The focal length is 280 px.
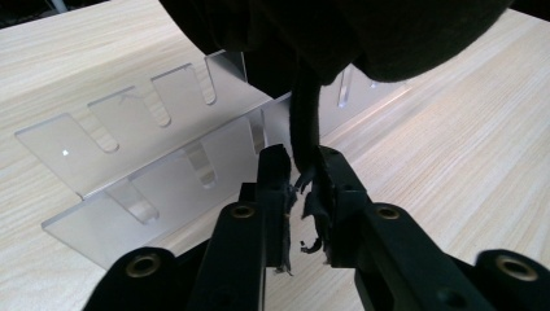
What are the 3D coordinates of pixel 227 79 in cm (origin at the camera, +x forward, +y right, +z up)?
(21.2, -3.6, 5.7)

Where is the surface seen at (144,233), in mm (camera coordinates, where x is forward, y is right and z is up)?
(163, -76, -45)

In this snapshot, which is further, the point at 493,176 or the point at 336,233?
the point at 493,176

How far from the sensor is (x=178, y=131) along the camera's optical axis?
0.212 meters

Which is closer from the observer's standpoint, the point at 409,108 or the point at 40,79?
the point at 409,108

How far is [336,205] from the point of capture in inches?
3.01

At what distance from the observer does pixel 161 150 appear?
0.700 ft

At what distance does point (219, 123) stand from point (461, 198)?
19.5cm

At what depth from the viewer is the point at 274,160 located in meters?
0.097

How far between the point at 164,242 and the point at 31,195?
0.113 m

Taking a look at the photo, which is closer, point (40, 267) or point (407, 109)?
point (40, 267)

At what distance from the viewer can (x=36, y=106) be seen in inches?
10.44

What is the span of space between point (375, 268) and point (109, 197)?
11.5 cm

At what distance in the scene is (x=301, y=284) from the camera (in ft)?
0.559

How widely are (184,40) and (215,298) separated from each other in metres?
0.348

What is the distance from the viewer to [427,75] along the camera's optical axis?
297 mm

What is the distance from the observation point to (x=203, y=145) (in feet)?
0.473

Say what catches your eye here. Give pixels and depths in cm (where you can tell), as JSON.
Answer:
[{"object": "stand", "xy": [129, 149], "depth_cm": 19.4}, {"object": "black strap", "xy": [305, 117], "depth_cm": 9.4}, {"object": "cap", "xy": [389, 33]}, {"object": "desk", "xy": [453, 161], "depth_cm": 22.8}]
